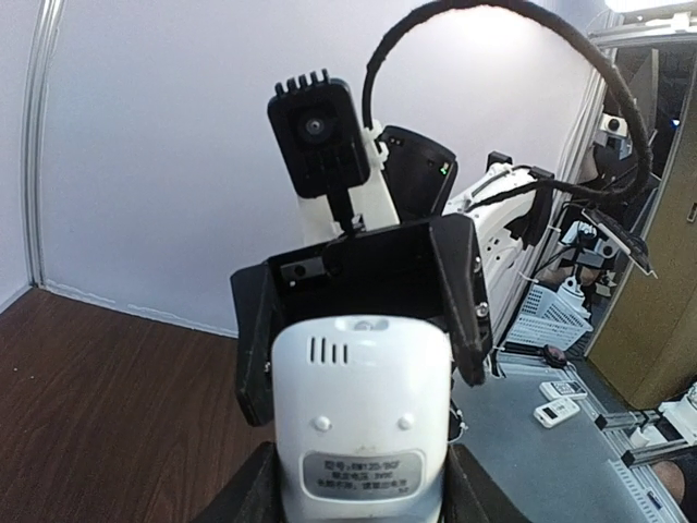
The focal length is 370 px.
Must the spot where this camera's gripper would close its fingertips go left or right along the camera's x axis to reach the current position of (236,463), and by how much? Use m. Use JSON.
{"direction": "left", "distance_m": 0.152}

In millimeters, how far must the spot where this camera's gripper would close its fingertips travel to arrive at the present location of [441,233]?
93

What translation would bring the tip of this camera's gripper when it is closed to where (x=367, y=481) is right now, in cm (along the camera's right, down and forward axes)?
(0.1, -0.6, -2.0)

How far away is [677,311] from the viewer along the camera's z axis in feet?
5.867

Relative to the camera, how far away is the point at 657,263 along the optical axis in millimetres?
2051

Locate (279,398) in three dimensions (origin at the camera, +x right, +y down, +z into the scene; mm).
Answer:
(-19, 30, 82)

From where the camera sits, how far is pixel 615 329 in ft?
7.810

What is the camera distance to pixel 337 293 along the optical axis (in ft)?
0.562

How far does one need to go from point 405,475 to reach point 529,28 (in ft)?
2.386

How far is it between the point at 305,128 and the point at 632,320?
2.975 m

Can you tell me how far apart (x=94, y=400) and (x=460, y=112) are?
732mm

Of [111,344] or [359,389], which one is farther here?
[111,344]

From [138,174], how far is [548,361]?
101.3 cm

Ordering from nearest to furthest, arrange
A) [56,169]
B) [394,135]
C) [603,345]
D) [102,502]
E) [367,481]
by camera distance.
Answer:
[367,481] → [394,135] → [102,502] → [56,169] → [603,345]

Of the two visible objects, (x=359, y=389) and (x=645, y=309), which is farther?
(x=645, y=309)

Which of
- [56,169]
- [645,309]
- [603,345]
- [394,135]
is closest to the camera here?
[394,135]

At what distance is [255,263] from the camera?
2.121ft

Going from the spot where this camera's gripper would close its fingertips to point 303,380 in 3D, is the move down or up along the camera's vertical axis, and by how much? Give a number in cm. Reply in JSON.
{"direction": "up", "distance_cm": 2.9}

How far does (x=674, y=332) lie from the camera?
178.3 cm

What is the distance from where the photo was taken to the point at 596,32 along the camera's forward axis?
0.496 metres

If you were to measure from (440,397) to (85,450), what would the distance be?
465mm

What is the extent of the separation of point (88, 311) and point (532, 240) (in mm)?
746

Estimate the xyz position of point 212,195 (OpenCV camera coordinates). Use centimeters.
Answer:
(-25.0, -13.3, 59.0)

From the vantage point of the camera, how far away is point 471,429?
563 mm

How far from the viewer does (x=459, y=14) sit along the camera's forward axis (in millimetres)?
504

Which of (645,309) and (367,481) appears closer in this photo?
(367,481)

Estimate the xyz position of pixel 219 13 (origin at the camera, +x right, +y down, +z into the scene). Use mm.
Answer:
(-225, -421, 466)
